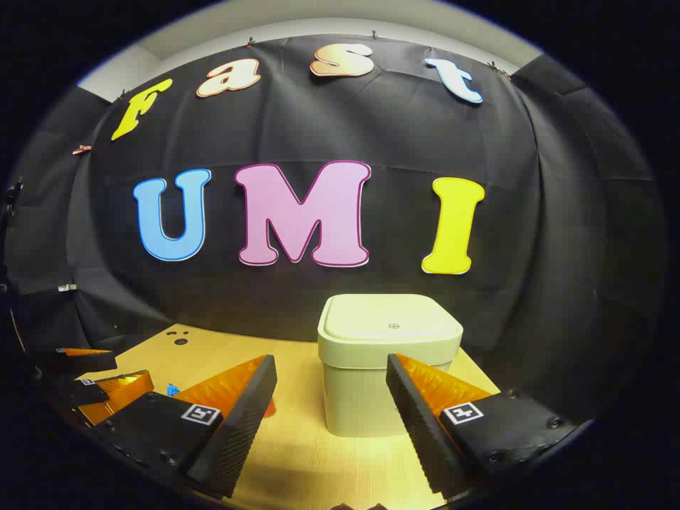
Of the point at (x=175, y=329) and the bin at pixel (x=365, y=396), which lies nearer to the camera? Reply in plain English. The nearer one is the bin at pixel (x=365, y=396).
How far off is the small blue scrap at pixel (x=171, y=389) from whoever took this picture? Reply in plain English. 33.9 centimetres or so.
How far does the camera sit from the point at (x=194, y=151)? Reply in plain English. Looks like 49.0 centimetres.
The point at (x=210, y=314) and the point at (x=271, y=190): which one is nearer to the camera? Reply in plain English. Closer: the point at (x=271, y=190)
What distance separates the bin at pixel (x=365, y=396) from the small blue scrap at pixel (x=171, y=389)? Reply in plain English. Just about 47.7 centimetres.
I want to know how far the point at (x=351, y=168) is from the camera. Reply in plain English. Roughly 51.7 centimetres from the viewpoint.
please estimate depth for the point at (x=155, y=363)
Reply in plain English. About 45.7 centimetres.
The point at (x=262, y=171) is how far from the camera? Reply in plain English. 51.6 centimetres, roughly.
